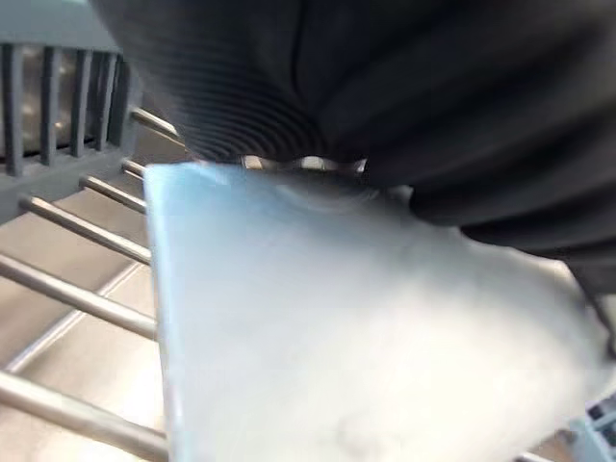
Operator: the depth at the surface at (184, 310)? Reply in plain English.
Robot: It's about 6.6 cm away.
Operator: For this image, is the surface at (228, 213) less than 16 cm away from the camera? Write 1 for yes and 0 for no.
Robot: 1
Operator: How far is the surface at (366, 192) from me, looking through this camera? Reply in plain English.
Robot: Its depth is about 8.2 cm.
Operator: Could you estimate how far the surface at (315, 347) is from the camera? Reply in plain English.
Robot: Approximately 6.5 cm.
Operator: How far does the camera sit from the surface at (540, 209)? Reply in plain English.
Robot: Depth: 6.5 cm.
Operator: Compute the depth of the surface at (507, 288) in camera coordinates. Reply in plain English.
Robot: That's 7.9 cm.
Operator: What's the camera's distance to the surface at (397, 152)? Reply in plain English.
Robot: That's 6.7 cm.
